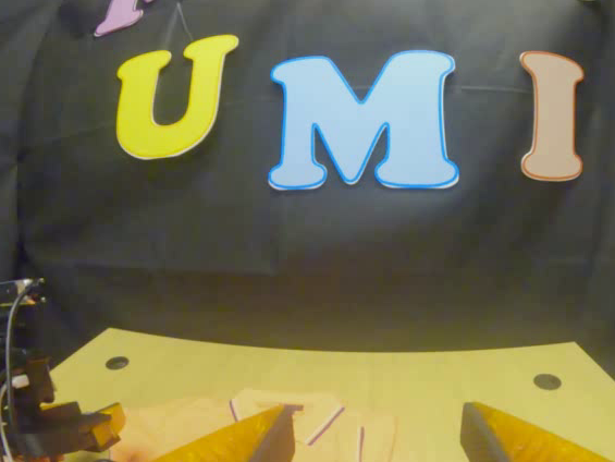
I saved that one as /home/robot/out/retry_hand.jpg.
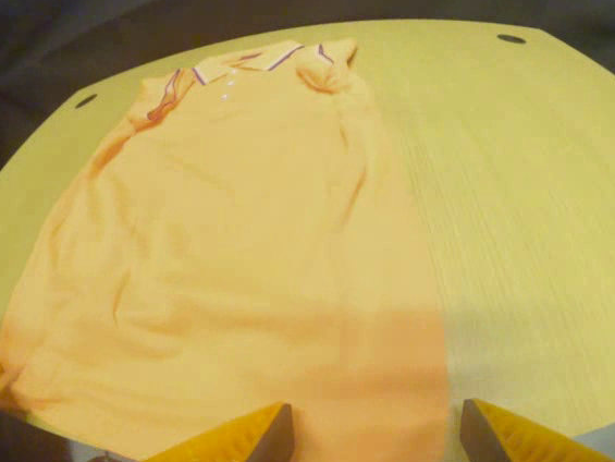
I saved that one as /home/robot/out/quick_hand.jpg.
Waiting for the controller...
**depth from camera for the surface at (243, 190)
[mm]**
269 millimeters.

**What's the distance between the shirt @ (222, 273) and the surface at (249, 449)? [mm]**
131 millimeters.

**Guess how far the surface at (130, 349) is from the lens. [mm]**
188 millimeters.

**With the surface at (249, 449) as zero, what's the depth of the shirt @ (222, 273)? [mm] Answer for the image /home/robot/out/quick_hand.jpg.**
114 millimeters.

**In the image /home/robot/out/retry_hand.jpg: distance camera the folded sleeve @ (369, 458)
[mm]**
345 millimeters.

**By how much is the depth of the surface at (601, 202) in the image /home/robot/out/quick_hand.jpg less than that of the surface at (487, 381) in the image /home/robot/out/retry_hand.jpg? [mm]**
306 millimeters.

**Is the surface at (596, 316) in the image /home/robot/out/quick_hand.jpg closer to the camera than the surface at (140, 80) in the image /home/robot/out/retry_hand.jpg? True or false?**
True.

